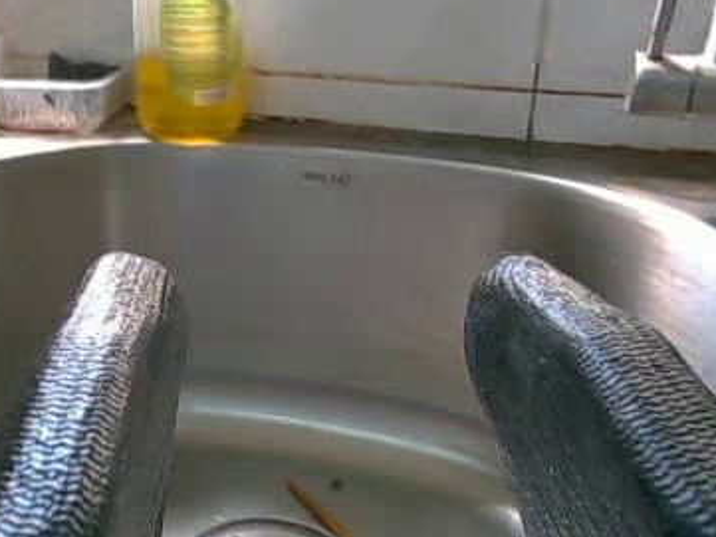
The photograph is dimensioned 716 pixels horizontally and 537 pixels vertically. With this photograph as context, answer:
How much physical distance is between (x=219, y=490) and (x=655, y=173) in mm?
315

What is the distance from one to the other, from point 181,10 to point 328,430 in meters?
0.277

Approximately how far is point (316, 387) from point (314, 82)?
0.655 feet

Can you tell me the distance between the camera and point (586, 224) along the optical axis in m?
0.440

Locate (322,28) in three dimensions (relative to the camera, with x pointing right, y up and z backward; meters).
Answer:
(-0.023, 0.154, -0.507)

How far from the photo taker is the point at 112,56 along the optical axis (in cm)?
53.6

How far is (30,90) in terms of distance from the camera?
47.0cm

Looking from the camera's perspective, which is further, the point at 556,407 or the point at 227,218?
the point at 227,218

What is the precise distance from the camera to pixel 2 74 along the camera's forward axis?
1.731ft

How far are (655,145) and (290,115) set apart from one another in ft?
0.746

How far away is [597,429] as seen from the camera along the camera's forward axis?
0.239 feet

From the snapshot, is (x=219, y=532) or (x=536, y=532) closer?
(x=536, y=532)

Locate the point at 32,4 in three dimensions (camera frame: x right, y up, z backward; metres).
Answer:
(-0.230, 0.187, -0.533)

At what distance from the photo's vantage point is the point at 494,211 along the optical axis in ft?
1.528

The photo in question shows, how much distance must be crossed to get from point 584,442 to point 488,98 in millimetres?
453

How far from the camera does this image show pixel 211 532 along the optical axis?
464 mm

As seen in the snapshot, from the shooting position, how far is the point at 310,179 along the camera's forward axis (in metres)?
0.485

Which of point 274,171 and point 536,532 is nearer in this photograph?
point 536,532

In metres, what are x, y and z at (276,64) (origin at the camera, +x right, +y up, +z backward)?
(-0.054, 0.135, -0.521)

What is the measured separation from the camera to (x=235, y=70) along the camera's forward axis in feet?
1.576

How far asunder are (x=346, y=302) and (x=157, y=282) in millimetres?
415
